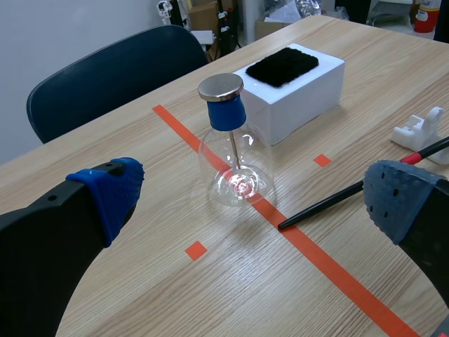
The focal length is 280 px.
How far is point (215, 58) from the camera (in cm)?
223.5
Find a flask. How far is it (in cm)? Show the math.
Pixel: (236, 159)
Opposite edges: (225, 74), (241, 205)
Apparent span = sqrt((241 - 225)^2 + (205 - 74)^2) = 132 px
Actual span ≈ 15.9 cm
Distance = focal length * actual span / apparent span = 280 * 15.9 / 132 = 33.7 cm
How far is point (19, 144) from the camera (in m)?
1.320
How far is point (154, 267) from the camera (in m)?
0.322
